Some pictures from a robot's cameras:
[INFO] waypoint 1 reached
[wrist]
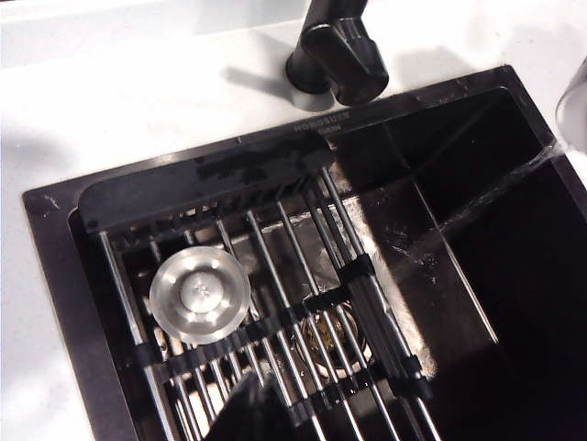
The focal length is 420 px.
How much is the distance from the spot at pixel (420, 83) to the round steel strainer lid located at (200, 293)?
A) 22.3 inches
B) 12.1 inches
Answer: B
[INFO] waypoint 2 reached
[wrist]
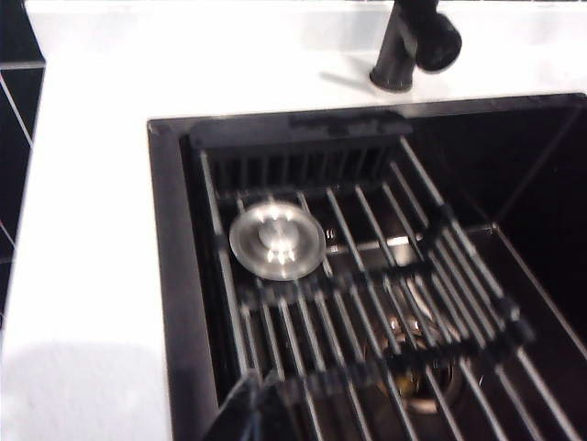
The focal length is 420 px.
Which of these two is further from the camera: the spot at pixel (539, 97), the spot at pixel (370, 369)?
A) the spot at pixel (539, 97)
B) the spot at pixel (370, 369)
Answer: A
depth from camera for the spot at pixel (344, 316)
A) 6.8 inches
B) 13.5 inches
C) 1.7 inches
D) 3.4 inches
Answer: B
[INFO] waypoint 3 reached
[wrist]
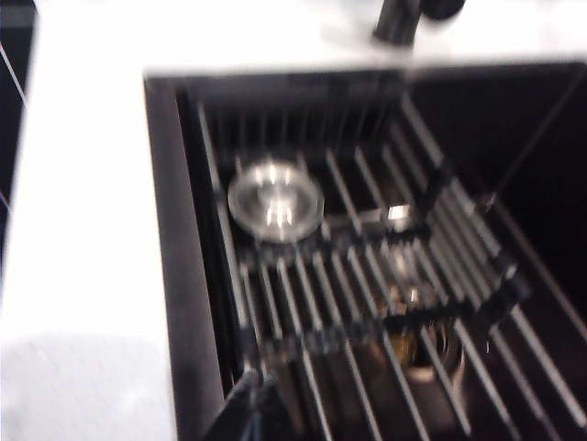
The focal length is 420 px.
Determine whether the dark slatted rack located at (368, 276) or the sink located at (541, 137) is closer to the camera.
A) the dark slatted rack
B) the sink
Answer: A
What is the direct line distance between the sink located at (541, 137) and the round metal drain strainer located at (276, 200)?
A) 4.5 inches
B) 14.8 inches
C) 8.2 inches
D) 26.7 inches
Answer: B
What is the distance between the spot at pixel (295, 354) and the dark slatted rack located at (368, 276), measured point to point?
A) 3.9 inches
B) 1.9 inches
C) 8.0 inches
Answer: A
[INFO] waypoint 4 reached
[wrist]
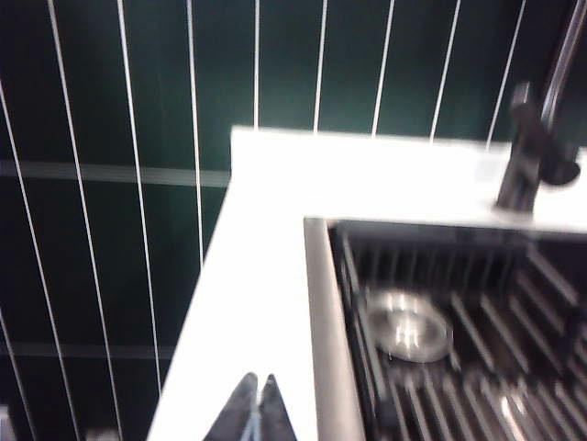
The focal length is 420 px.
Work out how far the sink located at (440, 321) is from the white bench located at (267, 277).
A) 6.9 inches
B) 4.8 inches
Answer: A
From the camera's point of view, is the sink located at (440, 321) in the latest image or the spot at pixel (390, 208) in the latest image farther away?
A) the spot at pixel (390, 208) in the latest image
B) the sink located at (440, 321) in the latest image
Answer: A
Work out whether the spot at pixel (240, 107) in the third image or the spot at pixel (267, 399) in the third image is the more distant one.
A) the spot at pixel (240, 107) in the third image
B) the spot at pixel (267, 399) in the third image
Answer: A
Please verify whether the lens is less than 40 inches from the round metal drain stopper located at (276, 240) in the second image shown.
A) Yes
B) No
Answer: A
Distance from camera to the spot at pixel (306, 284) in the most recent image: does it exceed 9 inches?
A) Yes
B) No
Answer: A
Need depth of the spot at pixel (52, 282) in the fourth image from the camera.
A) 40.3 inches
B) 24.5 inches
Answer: B
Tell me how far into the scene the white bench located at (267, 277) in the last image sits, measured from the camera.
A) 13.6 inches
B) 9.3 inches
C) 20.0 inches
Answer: A
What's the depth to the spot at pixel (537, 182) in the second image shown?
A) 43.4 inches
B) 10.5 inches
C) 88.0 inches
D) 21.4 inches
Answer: D
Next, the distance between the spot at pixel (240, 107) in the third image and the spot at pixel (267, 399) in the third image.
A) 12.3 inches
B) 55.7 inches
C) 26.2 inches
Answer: A
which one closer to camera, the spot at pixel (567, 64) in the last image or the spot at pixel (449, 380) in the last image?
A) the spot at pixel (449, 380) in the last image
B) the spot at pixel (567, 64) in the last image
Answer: A
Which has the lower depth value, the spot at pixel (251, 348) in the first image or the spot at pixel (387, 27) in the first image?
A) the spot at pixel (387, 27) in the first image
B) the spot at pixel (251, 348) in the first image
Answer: B
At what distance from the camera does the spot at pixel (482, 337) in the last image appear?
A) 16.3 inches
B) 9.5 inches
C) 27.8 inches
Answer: A
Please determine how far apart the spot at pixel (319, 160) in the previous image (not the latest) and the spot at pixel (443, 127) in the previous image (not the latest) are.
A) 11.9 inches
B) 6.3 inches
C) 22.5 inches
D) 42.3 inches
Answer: B
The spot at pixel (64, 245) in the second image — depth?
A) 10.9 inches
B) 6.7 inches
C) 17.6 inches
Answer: A
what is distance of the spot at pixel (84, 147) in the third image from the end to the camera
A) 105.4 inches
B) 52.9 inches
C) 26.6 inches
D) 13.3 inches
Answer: D
